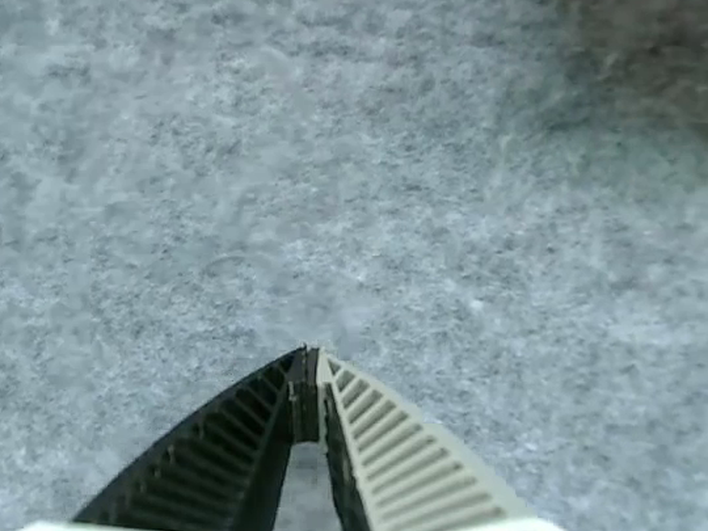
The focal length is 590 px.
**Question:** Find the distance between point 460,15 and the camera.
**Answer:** 11.8 centimetres.

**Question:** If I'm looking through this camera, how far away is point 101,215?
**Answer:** 12.3 centimetres.

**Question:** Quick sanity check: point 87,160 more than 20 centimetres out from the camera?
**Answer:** No.

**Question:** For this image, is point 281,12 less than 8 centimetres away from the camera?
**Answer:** No.

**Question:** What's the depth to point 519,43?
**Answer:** 11.8 centimetres.

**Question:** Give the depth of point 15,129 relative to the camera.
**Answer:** 12.2 centimetres.

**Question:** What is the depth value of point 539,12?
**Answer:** 11.7 centimetres.

